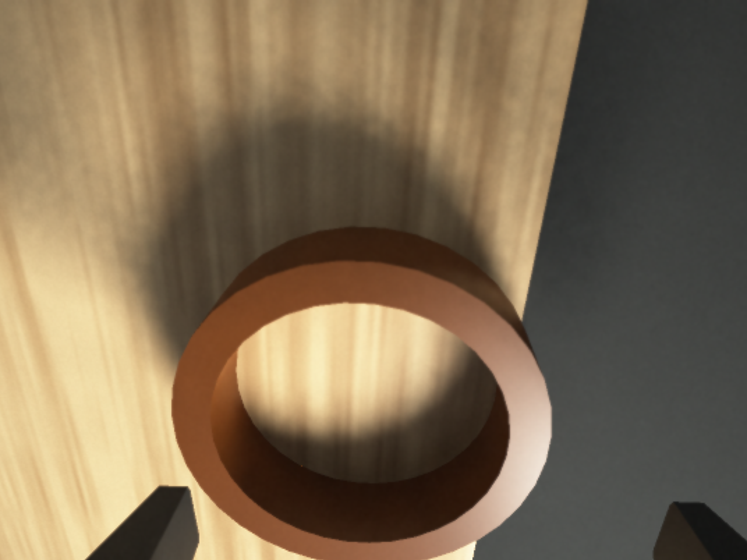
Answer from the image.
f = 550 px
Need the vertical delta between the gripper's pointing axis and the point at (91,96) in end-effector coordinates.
Up by 0.084 m
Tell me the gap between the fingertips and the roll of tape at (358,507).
0.049 m
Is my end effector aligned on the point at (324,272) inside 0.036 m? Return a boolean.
False
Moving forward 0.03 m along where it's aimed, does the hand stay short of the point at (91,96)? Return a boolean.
True
